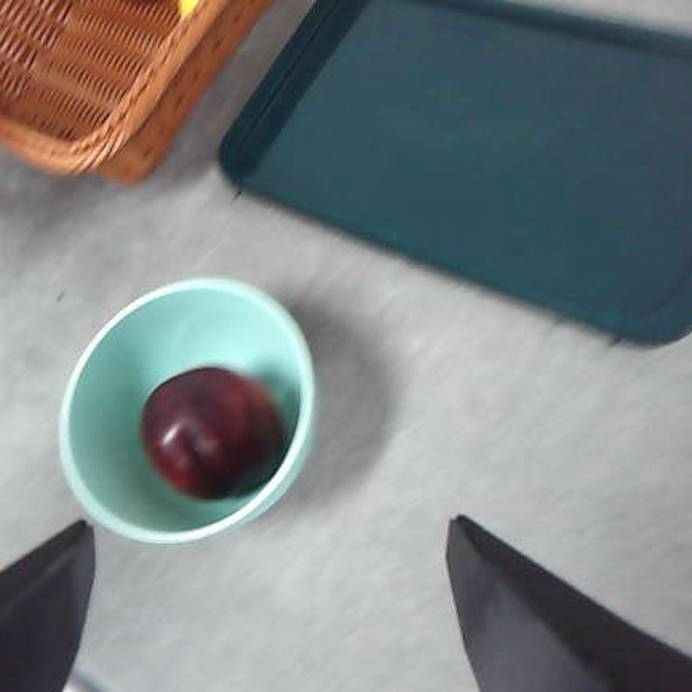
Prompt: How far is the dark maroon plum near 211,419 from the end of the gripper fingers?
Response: 7.2 inches.

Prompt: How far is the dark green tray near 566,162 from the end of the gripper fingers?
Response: 11.8 inches.

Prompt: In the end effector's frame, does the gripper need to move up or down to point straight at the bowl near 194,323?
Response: Down.

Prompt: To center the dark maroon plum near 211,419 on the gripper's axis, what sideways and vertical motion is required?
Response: Left: 1.0 inches, then down: 2.3 inches.

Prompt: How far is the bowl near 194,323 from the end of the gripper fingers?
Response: 9.5 inches.

